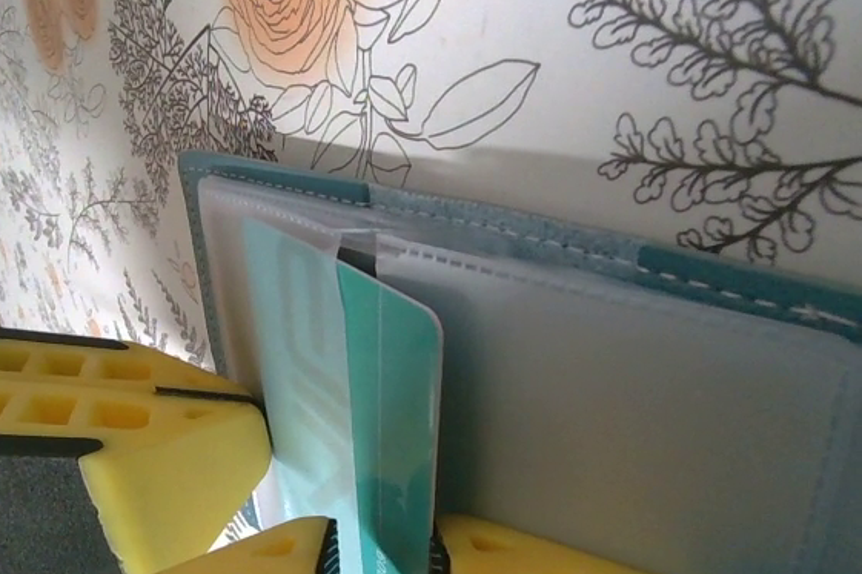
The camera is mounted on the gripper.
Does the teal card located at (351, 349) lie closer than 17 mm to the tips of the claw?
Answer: nope
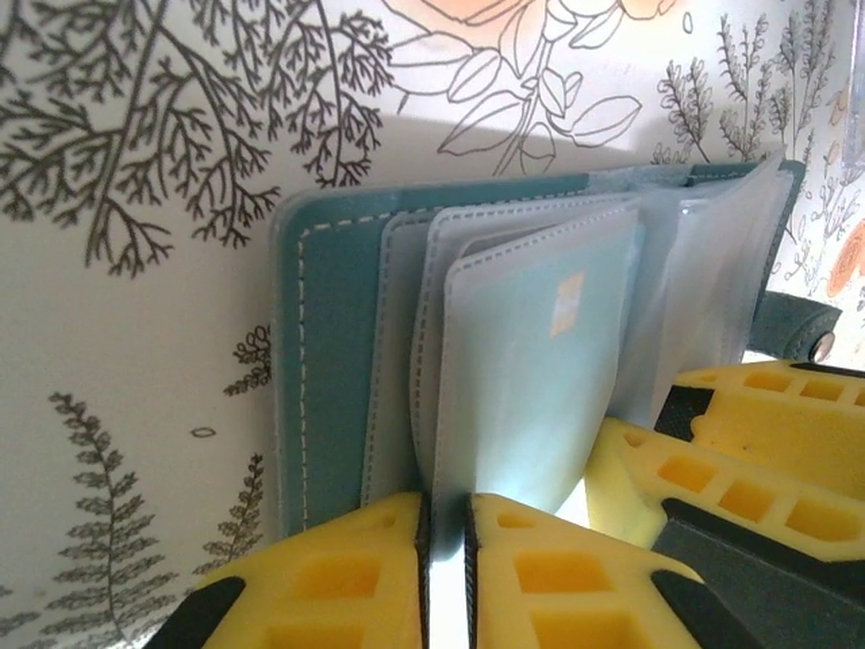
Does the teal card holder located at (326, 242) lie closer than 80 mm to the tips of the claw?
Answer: yep
